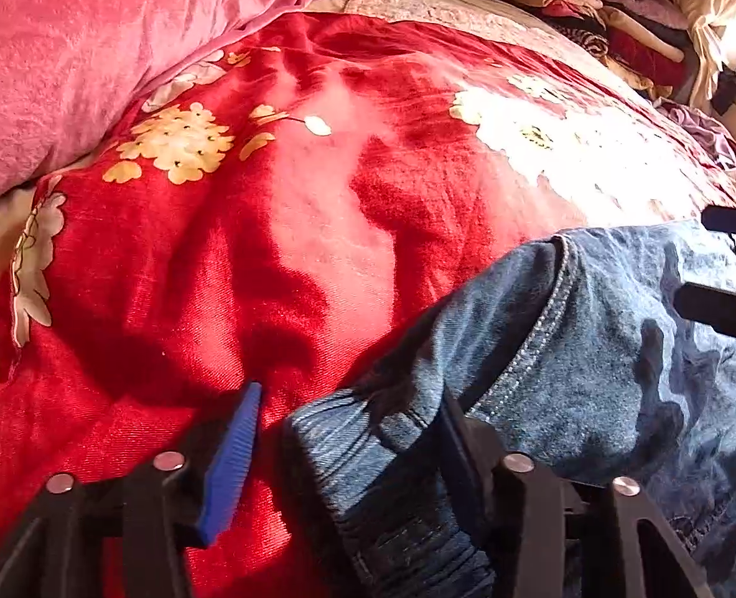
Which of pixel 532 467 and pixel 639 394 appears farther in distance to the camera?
pixel 639 394

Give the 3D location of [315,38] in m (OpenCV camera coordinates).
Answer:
(-0.055, -0.295, 0.360)

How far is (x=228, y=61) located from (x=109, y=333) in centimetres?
28.8

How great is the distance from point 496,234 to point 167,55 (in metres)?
0.26

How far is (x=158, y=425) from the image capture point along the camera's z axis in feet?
0.30

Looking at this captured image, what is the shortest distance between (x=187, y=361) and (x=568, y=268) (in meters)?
0.14

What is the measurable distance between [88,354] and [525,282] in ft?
0.51

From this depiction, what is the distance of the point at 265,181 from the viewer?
0.484ft

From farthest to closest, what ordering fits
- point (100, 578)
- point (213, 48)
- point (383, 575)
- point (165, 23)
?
point (213, 48) > point (165, 23) > point (383, 575) > point (100, 578)

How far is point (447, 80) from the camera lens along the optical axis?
9.74 inches

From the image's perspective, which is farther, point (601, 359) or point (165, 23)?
point (165, 23)

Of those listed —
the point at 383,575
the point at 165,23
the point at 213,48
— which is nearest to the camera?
the point at 383,575

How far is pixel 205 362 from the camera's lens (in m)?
0.10

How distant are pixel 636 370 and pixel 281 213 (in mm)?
147

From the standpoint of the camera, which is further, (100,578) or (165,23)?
(165,23)

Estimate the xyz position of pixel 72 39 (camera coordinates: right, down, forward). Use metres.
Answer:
(-0.154, -0.140, 0.122)

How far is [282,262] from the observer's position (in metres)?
0.12

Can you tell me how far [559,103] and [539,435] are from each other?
36.7 cm

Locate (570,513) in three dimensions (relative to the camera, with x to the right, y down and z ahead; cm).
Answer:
(4.4, 4.5, 6.4)

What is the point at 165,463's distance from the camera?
70mm

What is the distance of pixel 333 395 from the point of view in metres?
0.11

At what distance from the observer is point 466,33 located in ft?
1.48

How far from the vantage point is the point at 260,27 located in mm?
348
